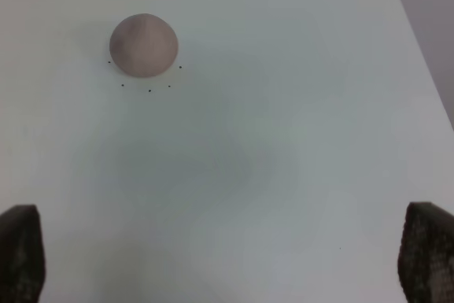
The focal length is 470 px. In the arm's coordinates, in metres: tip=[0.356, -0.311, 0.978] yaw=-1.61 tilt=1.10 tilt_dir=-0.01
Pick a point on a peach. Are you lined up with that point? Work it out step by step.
Peach: pixel (143, 43)
Spot straight below the gripper: below the picture
Offset right in the picture ~ -0.073 m
Offset up in the picture ~ 0.299 m
Picture right, in the arm's axes = (cos(yaw), sin(yaw)) = (cos(-1.61), sin(-1.61)) = (-0.039, -0.999)
Picture up, in the arm's axes = (-sin(yaw), cos(yaw)) = (0.999, -0.039)
Move = offset right * picture right + offset up * picture up = -0.073 * (-0.039, -0.999) + 0.299 * (0.999, -0.039) = (0.302, 0.061) m
Target = tip + move = (0.356, -0.311) + (0.302, 0.061) = (0.658, -0.250) m
Length of the move = sqrt(0.302**2 + 0.061**2) = 0.308 m
Lined up (within 0.02 m)? 0.308 >= 0.02, so no
